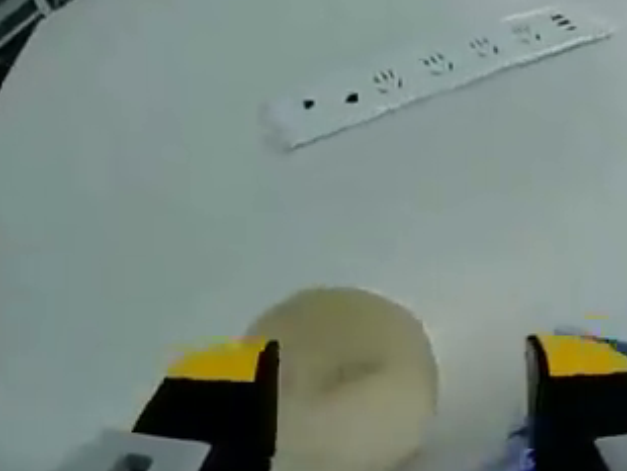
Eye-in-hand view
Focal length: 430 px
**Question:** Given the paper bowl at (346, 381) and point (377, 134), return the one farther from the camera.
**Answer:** Point (377, 134) is more distant.

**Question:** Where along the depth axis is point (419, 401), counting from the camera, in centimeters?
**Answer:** Maybe 11.9 cm.

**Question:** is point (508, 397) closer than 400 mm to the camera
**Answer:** yep

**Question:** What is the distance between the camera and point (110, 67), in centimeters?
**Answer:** 43.8 cm from the camera.

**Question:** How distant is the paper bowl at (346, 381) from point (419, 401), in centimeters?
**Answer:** Close to 2.4 cm.

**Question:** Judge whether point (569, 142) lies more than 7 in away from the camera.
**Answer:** yep

